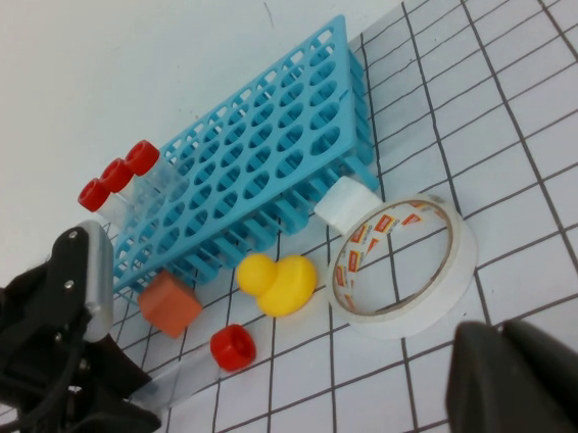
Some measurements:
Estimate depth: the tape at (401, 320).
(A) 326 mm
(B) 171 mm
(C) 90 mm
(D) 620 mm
A
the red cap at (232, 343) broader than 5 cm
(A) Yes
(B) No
B
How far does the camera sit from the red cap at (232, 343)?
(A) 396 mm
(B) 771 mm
A
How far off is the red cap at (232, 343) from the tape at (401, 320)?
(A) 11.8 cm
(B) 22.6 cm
A
